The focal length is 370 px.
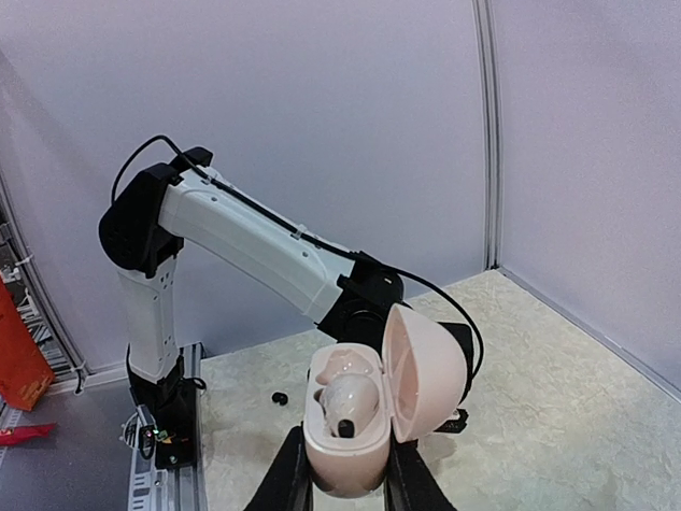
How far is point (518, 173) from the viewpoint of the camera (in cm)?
73.0

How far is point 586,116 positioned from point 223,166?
65.2cm

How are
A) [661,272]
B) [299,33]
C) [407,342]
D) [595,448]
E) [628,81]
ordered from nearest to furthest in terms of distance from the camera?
[407,342]
[595,448]
[628,81]
[661,272]
[299,33]

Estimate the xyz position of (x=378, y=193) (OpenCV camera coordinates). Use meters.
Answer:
(0.076, -0.126, 0.736)

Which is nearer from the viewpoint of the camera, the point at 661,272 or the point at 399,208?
the point at 661,272

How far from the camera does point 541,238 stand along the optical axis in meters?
0.709

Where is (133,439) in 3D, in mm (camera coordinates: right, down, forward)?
(-353, 314, 504)

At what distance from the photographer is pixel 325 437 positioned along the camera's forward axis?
75mm

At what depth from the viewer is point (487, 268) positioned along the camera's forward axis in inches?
35.34

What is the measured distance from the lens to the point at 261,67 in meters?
0.573

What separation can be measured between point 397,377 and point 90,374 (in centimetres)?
84.5

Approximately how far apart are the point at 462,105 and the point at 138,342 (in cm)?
74.3

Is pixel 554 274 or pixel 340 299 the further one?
pixel 554 274

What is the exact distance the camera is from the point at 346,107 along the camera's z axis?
648 mm

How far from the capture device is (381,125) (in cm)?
68.3

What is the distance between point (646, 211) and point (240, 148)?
0.699 m

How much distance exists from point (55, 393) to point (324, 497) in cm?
64.9

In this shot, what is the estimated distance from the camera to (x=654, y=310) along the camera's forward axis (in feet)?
1.487

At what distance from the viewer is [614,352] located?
1.721 feet

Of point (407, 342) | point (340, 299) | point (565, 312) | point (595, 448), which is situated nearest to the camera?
point (407, 342)

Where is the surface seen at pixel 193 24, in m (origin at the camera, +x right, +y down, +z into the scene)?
(-0.252, -0.393, 0.505)

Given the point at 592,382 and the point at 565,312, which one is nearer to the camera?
the point at 592,382

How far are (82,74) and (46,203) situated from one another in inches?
9.67
